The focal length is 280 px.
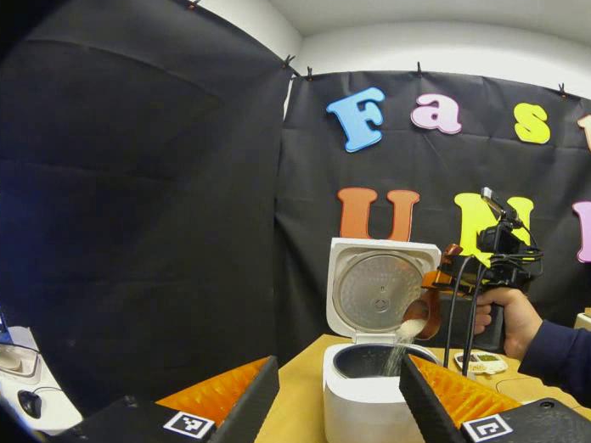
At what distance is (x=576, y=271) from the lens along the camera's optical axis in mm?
613

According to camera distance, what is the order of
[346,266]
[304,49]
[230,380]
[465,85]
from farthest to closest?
[304,49] > [465,85] > [346,266] > [230,380]

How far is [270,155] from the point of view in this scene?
1082mm

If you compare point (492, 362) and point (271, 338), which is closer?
point (492, 362)

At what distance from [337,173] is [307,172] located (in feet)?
0.40

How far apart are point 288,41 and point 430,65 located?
49.48 inches

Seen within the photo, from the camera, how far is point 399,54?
4.091 ft

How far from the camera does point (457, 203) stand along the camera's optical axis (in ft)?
3.00

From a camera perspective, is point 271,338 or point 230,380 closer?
point 230,380

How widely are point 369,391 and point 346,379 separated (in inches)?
1.63

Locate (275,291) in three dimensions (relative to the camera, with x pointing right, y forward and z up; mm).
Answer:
(-90, 1081, -323)

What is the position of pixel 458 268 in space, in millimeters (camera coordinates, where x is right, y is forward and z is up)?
(203, 289, -66)

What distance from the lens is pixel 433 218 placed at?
3.084 feet

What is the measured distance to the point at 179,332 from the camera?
0.75 m

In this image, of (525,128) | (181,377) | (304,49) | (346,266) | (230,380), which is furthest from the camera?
(304,49)

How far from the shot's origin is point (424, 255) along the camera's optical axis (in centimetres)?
49.1

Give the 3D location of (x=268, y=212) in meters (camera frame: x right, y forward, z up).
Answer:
(-0.108, 1.076, 0.041)

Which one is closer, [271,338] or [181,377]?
[181,377]

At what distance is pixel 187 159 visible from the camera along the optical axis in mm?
795

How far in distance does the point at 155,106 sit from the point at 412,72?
1104 mm

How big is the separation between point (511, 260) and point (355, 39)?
2.15 meters

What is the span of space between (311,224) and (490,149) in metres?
0.84

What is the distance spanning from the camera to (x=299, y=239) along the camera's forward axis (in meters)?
1.07
